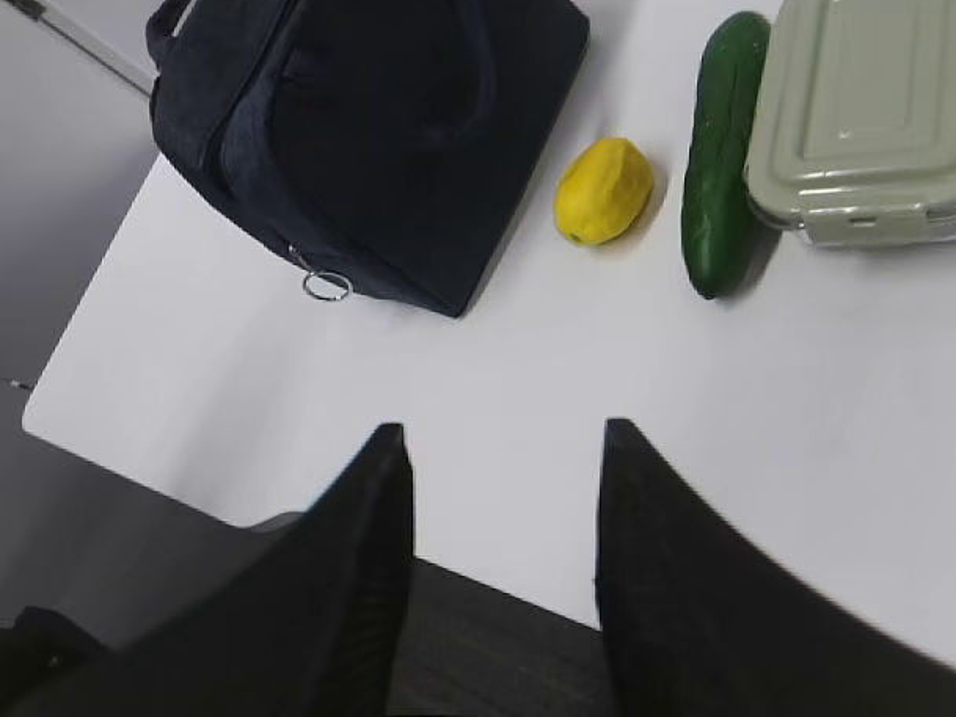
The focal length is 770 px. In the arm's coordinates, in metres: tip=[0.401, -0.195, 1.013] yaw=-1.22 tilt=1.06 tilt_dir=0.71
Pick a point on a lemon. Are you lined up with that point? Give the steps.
Lemon: pixel (605, 187)
Where the gripper would land if lowered straight down: (827, 645)
Offset right in the picture ~ -0.057 m
Offset up in the picture ~ 0.233 m
Picture right, in the arm's axes = (cos(yaw), sin(yaw)) = (cos(-1.22), sin(-1.22)) = (0.344, -0.939)
Picture up, in the arm's axes = (-sin(yaw), cos(yaw)) = (0.939, 0.344)
Move = offset right * picture right + offset up * picture up = -0.057 * (0.344, -0.939) + 0.233 * (0.939, 0.344) = (0.199, 0.134) m
Target = tip + move = (0.401, -0.195) + (0.199, 0.134) = (0.600, -0.061) m
Length of the move = sqrt(0.199**2 + 0.134**2) = 0.240 m
Lined up (within 0.02 m)? 0.240 >= 0.02, so no
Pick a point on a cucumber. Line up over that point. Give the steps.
Cucumber: pixel (719, 229)
Where the gripper would land if lowered straight down: (827, 645)
Offset right in the picture ~ -0.002 m
Offset up in the picture ~ 0.184 m
Picture right, in the arm's axes = (cos(yaw), sin(yaw)) = (cos(-1.22), sin(-1.22)) = (0.344, -0.939)
Picture up, in the arm's axes = (-sin(yaw), cos(yaw)) = (0.939, 0.344)
Move = offset right * picture right + offset up * picture up = -0.002 * (0.344, -0.939) + 0.184 * (0.939, 0.344) = (0.172, 0.065) m
Target = tip + move = (0.401, -0.195) + (0.172, 0.065) = (0.573, -0.130) m
Length of the move = sqrt(0.172**2 + 0.065**2) = 0.184 m
Lined up before the move (within 0.02 m)? 0.184 >= 0.02, so no
